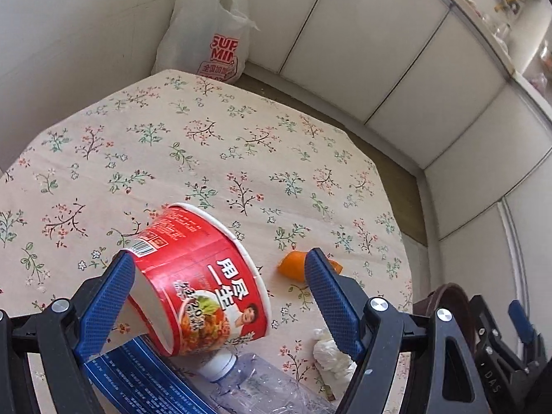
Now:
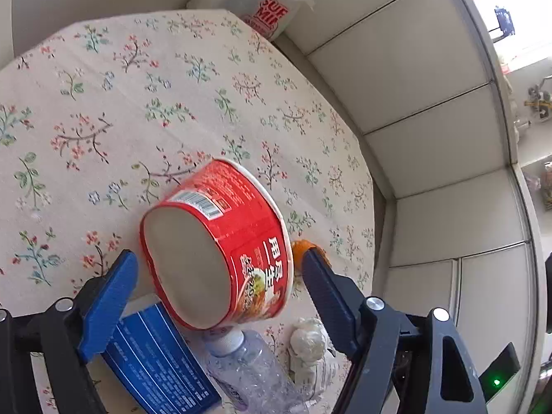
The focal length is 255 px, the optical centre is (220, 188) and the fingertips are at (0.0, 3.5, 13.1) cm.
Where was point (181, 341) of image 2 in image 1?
[165, 369]
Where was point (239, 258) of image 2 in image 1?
[172, 284]
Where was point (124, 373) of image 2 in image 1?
[118, 401]
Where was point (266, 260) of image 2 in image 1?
[214, 281]
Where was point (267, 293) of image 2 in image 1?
[228, 312]
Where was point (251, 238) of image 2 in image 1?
[190, 264]
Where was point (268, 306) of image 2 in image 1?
[240, 325]
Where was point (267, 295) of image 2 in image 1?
[230, 314]
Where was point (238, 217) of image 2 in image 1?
[176, 248]
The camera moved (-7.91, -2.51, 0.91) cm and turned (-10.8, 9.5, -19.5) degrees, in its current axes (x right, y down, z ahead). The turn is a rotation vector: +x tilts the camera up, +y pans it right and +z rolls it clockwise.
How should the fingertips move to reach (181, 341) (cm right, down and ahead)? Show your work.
In image 1: (165, 369)
Lens distortion: too large to triangulate
Depth ≈ 15.4 cm
Right of the camera ≈ -2.7 cm
Down from the camera ≈ 10.8 cm
From the fingertips = (right, down, depth) - fingertips = (-2.7, 10.8, 15.4) - (0.0, 3.5, 13.1) = (-2.7, 7.3, 2.3) cm
If I closed now, would that point be between the fingertips? no
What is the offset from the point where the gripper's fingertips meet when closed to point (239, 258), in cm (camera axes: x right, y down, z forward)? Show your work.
In image 1: (172, 284)
Lens distortion: small
Without the rotation = (172, 284) rotated by (10.8, -9.5, 19.5) degrees = (108, 208)
Shift in x = 108 - 239 = -131 px
Pixels from centre = 108 - 220 = -112 px
Depth = (focal length × move right - pixels from centre × move ahead) / shift = (255 × (-7.91) - (-112) × 0.91) / (-131) = (-2017.05 - (-101.92)) / (-131) = -1915.13 / (-131) = 14.6 cm
Right of the camera ≈ 1.2 cm
Down from the camera ≈ 4.2 cm
From the fingertips = (right, down, depth) - fingertips = (1.2, 4.2, 14.6) - (0.0, 3.5, 13.1) = (1.2, 0.7, 1.5) cm
If I closed now, would that point be between the fingertips? maybe
